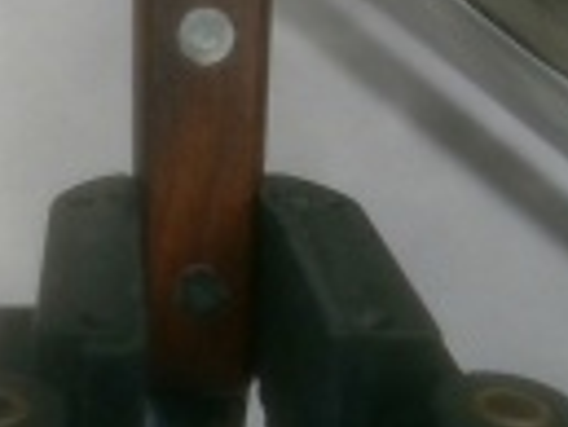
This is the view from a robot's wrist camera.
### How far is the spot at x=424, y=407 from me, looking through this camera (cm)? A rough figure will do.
7 centimetres

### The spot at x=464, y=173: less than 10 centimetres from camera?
No

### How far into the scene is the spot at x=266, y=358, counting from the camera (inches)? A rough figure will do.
3 inches

